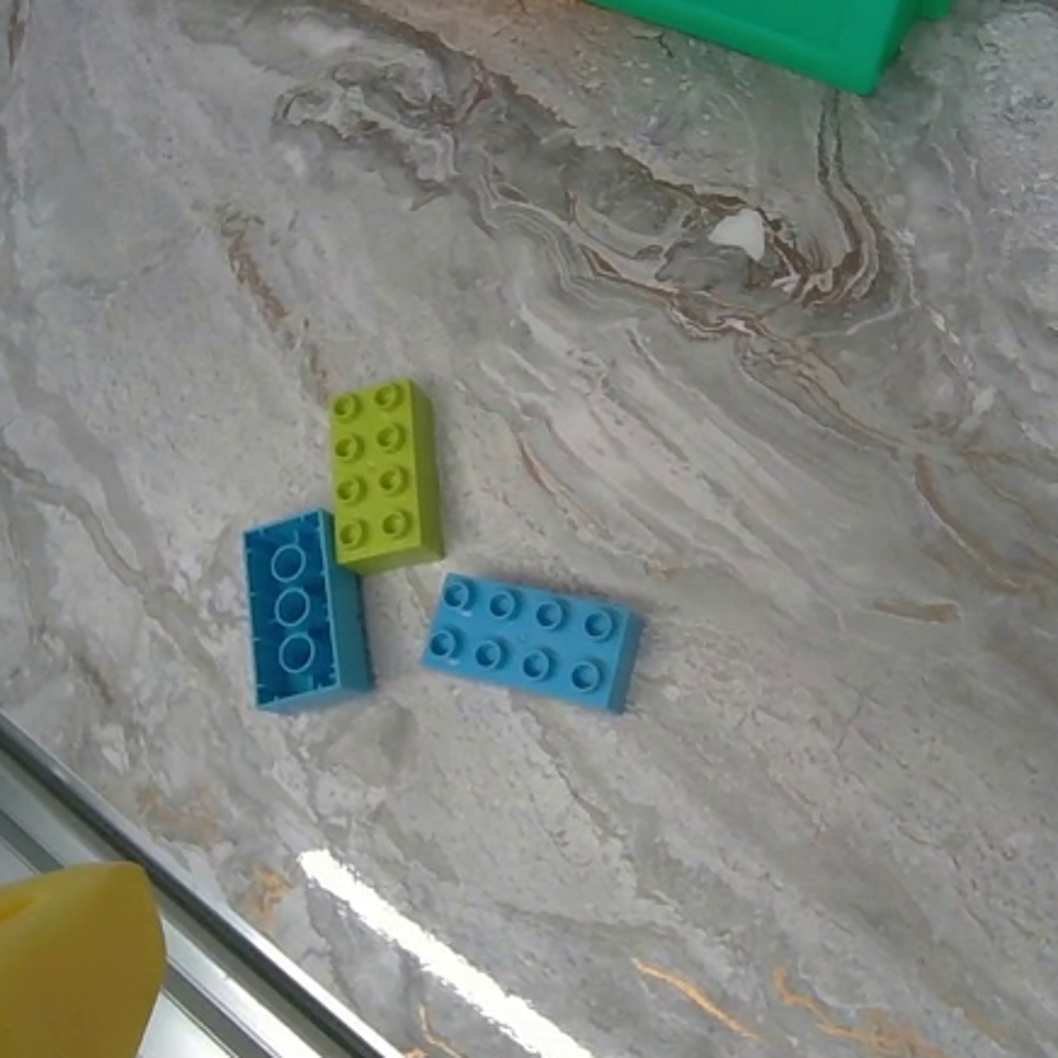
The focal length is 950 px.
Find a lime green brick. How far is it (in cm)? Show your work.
Pixel: (379, 425)
Edges: (375, 386), (391, 565)
Size in the image = sqrt((391 - 375)**2 + (565 - 386)**2) = 180 px
True size ~ 6.5 cm
Distance = focal length * true size / size in the image = 950 * 6.5 / 180 = 34.3 cm
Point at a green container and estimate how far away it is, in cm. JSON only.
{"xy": [816, 25], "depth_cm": 30.9}
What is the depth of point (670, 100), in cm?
36.3
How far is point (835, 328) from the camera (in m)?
0.319
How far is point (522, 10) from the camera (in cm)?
39.6
